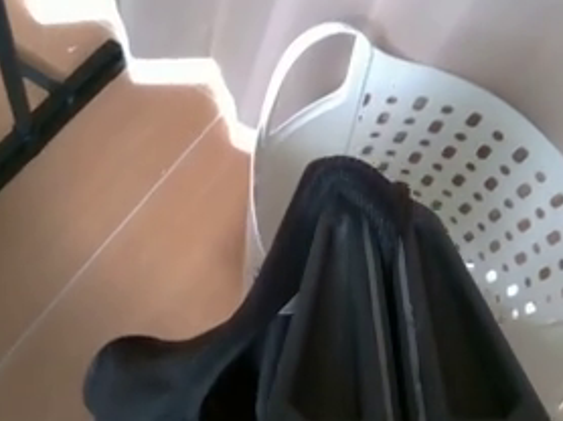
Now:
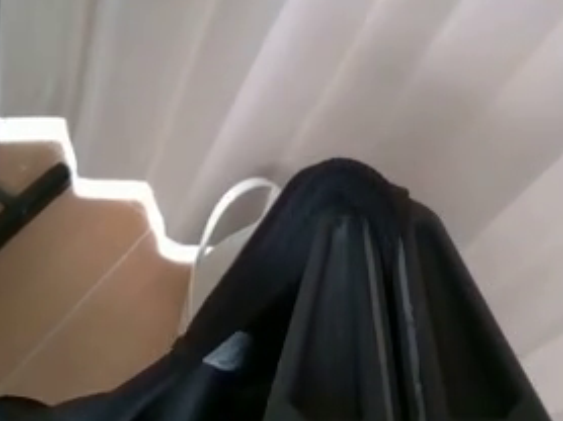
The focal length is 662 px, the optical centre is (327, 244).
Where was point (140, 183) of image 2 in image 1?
[206, 61]
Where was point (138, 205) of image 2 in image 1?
[205, 88]
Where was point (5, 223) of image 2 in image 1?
[50, 114]
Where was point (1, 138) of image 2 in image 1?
[40, 18]
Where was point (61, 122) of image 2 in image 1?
out of view
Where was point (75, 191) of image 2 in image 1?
[131, 75]
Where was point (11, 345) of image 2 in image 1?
[64, 253]
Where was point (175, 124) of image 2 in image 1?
out of view
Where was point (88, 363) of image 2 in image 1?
[152, 273]
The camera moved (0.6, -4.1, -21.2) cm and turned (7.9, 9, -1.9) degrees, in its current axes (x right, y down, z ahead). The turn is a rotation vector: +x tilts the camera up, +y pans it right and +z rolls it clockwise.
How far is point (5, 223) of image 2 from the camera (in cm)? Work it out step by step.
In image 1: (50, 114)
Lens distortion: small
Without the rotation = (50, 114) rotated by (-7.9, -9, 1.9) degrees = (-72, 189)
Shift in x = -72 − 5 = -77 px
Pixels from centre = -72 − 327 = -399 px
Depth = (focal length × move right − pixels from centre × move ahead) / shift = (662 × 0.6 − (-399) × (-21.2)) / (-77) = (397.2 − 8458.8) / (-77) = -8061.6 / (-77) = 104.7 cm
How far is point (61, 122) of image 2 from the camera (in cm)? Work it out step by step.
In image 1: out of view, so can't triangulate
Depth ≈ 118.9 cm
